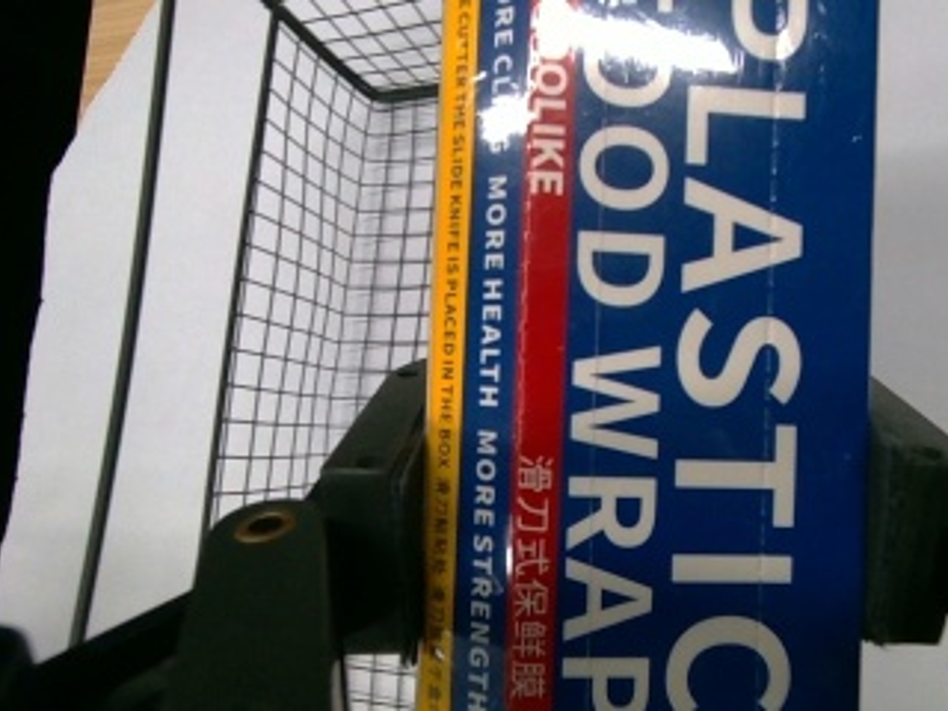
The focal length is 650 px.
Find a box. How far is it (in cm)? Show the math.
Location: (644, 513)
Edge pixels: (429, 350), (865, 360)
Size in the image = √((865 − 429)² + (360 − 350)²) = 436 px
True size ≈ 4.4 cm
Depth = focal length × true size ÷ size in the image = 650 × 4.4 ÷ 436 = 6.6 cm
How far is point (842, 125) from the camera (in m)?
0.066
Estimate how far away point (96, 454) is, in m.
0.342
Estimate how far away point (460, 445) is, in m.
0.065
